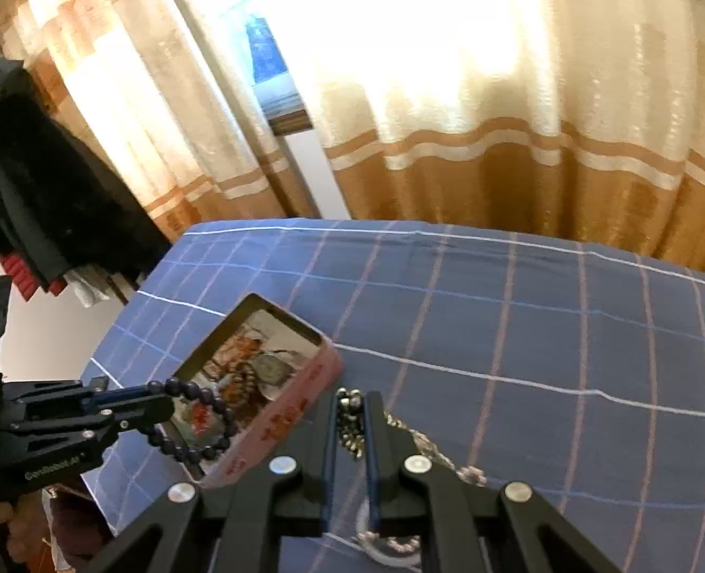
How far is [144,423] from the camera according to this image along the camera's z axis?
15.8 centimetres

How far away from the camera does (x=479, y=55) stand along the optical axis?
49.1 cm

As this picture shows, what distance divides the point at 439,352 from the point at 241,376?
0.692 feet

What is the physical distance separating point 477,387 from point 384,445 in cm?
22.5

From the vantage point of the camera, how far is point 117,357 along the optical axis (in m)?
0.487

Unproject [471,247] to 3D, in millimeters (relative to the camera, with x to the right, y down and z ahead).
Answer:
(147, -51, 389)

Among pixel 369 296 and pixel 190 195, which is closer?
pixel 369 296

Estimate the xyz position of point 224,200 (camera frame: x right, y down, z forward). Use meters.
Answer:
(-0.389, -0.273, 0.934)

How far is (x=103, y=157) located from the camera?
94.1 centimetres

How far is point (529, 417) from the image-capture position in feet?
0.780

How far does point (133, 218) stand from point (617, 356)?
1.382 metres

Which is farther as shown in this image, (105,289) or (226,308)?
(105,289)

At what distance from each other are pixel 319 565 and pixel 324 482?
22.6 cm

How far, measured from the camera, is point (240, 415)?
1.045 ft

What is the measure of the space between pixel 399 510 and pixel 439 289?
319mm

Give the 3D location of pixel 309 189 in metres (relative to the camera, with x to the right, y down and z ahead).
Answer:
(-0.139, -0.319, 1.034)

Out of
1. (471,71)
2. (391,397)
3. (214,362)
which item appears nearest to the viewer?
(391,397)

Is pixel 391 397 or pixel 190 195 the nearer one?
pixel 391 397

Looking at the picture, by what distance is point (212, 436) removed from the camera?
0.998 feet

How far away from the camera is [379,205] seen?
887 mm

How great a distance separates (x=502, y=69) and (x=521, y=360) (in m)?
0.584

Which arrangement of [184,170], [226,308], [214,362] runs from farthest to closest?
[184,170], [226,308], [214,362]

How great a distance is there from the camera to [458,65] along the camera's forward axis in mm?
499
